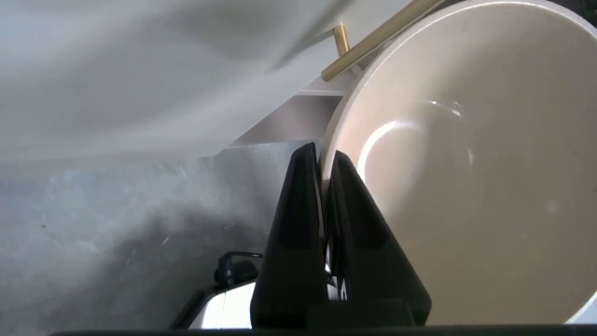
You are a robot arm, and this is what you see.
### Of the two, pixel (217,116) and pixel (565,56), which is closest to the camera?
Pixel (565,56)

### Find the distance between pixel (475,311) and pixel (565,56).
About 130mm

### Q: distance between pixel (38,291) and pixel (114,146)?
About 391mm

### Which has the larger depth value, pixel (114,146) or pixel (475,311)?
Pixel (114,146)

### Please tell me the depth of pixel (34,36) as seen from the camera.
About 151mm

